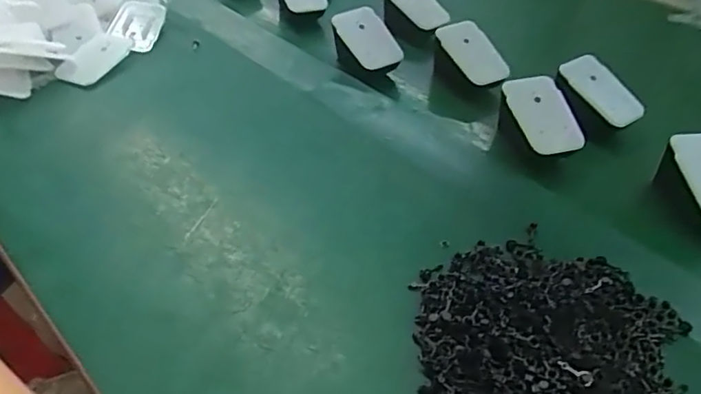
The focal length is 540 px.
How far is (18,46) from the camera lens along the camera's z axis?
453 mm

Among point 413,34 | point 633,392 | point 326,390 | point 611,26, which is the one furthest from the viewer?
point 611,26

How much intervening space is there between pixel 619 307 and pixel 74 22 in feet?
1.666

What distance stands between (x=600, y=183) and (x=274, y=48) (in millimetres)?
319

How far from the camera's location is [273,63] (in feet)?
1.700

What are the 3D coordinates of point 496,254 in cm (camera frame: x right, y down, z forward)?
(8.9, 3.5, 33.2)

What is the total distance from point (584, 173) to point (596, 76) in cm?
7.9

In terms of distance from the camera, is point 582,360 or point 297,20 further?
point 297,20

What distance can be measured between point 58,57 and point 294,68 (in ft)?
0.665

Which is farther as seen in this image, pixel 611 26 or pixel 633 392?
pixel 611 26

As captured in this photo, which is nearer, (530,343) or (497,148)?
(530,343)

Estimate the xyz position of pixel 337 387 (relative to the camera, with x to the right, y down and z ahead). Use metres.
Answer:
(-0.011, 0.167, 0.477)

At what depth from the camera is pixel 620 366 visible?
277 mm

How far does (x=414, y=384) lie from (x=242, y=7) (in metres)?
0.409

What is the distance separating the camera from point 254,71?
493 mm

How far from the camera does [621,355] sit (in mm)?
281

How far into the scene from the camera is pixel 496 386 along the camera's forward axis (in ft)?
0.882

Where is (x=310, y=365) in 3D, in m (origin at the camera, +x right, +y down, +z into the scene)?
(-0.035, 0.149, 0.481)

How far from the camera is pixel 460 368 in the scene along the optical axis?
277 millimetres

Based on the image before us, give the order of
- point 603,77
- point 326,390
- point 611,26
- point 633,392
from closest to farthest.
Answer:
point 633,392 < point 603,77 < point 326,390 < point 611,26

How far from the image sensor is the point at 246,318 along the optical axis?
12.11 inches

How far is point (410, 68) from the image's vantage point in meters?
0.504

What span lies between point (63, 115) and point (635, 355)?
0.459 metres
